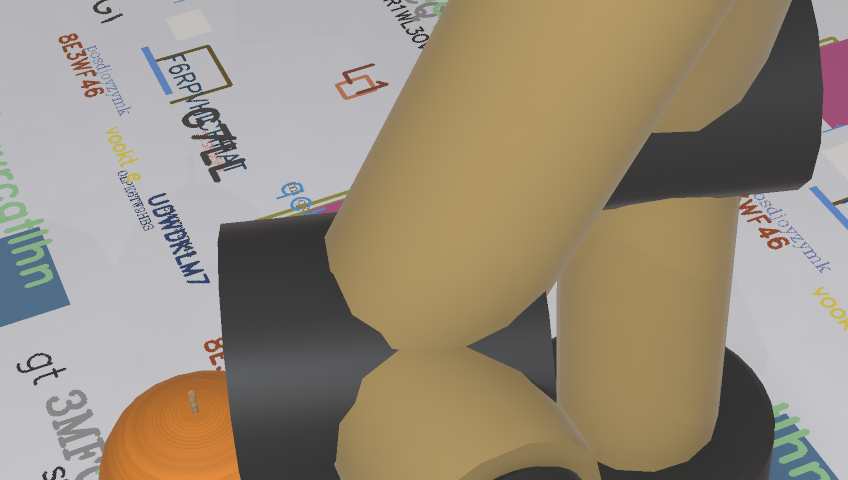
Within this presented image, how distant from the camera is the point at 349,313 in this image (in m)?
0.475

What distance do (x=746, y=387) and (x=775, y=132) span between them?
17.7 cm

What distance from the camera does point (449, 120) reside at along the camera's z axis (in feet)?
1.440

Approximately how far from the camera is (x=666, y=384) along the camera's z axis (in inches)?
24.89

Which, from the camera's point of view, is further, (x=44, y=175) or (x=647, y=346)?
(x=44, y=175)

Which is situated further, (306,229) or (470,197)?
(306,229)

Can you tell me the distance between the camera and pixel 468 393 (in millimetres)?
463

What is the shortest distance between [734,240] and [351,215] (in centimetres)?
19.2

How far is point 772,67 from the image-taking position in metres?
0.537

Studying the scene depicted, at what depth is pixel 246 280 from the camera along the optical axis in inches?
18.88

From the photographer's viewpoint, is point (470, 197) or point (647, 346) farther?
point (647, 346)

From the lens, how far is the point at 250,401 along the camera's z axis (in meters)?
0.473

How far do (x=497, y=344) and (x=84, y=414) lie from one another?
32.2 cm

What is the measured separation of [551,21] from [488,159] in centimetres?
4.2

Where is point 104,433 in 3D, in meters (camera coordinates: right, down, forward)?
(-0.136, 0.082, 0.739)

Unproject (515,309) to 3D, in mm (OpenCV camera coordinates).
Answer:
(25, 19, 471)

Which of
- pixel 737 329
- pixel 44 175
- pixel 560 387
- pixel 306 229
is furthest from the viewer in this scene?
pixel 44 175

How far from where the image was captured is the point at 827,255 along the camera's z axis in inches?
31.38

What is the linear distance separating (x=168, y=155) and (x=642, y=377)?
333 mm

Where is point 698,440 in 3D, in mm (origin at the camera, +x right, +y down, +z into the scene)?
(105, 77, 666)

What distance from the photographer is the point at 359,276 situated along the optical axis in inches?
18.56

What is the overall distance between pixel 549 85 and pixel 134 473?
0.925ft

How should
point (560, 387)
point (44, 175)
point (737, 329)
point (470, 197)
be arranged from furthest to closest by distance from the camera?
point (44, 175)
point (737, 329)
point (560, 387)
point (470, 197)
